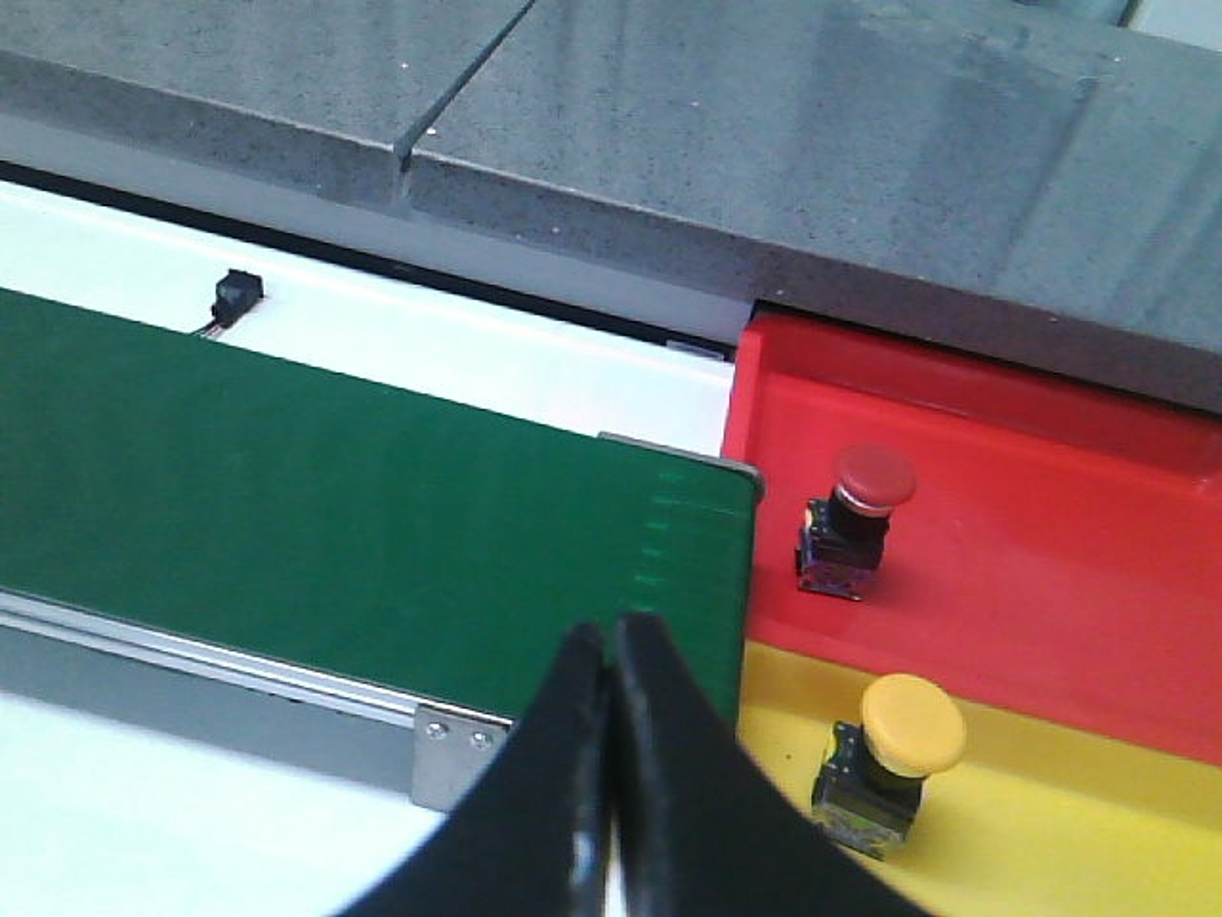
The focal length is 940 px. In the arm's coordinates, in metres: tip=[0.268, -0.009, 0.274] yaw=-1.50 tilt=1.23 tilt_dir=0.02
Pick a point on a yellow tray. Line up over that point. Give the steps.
Yellow tray: pixel (1058, 820)
Going straight down, the gripper lands: below the picture
Error right in the picture: about 0.223 m
Error up in the picture: about 0.133 m
Picture right, in the arm's axes = (cos(yaw), sin(yaw)) = (cos(-1.50), sin(-1.50)) = (0.071, -0.997)
Picture up, in the arm's axes = (-sin(yaw), cos(yaw)) = (0.997, 0.071)
Move = error right * picture right + error up * picture up = 0.223 * (0.071, -0.997) + 0.133 * (0.997, 0.071) = (0.148, -0.213) m
New position = tip + move = (0.268, -0.009) + (0.148, -0.213) = (0.416, -0.222) m
Length of the move = sqrt(0.148^2 + (-0.213)^2) = 0.259 m
Lined up before moving (within 0.02 m)? 0.259 >= 0.02, so no
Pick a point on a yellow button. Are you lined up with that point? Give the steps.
Yellow button: pixel (913, 725)
Going straight down, the gripper lands: below the picture
Error right in the picture: about 0.131 m
Error up in the picture: about 0.122 m
Picture right, in the arm's axes = (cos(yaw), sin(yaw)) = (cos(-1.50), sin(-1.50)) = (0.071, -0.997)
Picture up, in the arm's axes = (-sin(yaw), cos(yaw)) = (0.997, 0.071)
Move = error right * picture right + error up * picture up = 0.131 * (0.071, -0.997) + 0.122 * (0.997, 0.071) = (0.131, -0.122) m
New position = tip + move = (0.268, -0.009) + (0.131, -0.122) = (0.399, -0.131) m
Length of the move = sqrt(0.131^2 + (-0.122)^2) = 0.179 m
Lined up (within 0.02 m)? 0.179 >= 0.02, so no
